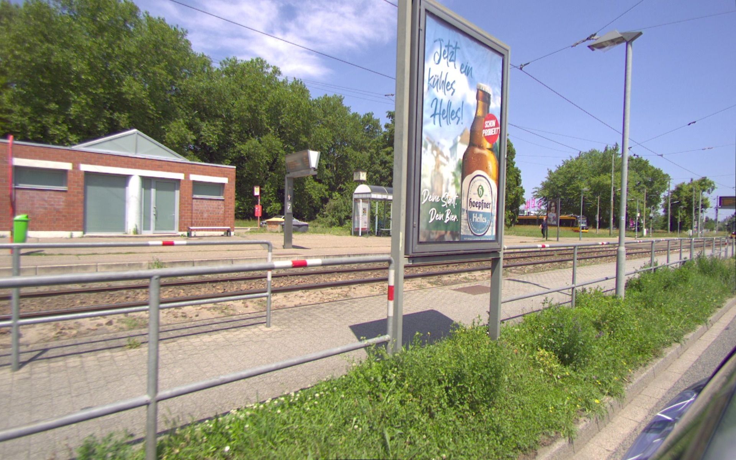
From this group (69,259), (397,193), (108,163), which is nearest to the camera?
(397,193)

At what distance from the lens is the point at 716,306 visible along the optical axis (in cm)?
637

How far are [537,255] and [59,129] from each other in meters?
38.0

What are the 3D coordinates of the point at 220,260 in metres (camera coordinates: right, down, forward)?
(-3.76, 0.89, 10.01)

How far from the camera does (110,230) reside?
51.1 ft

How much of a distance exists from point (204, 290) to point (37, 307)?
7.79ft

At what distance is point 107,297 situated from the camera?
625 cm

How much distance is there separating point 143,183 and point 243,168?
135 ft

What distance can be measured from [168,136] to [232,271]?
33872 mm

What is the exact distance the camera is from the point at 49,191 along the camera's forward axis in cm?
1422

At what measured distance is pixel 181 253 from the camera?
1105 cm

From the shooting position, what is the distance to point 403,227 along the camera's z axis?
9.24 feet

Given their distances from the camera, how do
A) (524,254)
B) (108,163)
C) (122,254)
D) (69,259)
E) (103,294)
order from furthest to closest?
1. (524,254)
2. (108,163)
3. (122,254)
4. (69,259)
5. (103,294)

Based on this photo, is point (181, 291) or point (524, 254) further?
point (524, 254)

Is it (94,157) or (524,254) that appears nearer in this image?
(94,157)

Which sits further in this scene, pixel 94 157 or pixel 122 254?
pixel 94 157

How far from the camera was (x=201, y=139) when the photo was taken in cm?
4567

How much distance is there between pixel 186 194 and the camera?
56.5 feet

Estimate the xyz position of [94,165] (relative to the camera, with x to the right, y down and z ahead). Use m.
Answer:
(-10.57, -2.29, 14.99)

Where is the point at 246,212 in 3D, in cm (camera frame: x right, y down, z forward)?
(-1612, -169, 5269)

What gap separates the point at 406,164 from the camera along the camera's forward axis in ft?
9.22

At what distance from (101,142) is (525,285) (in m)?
16.4

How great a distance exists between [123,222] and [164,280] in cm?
965
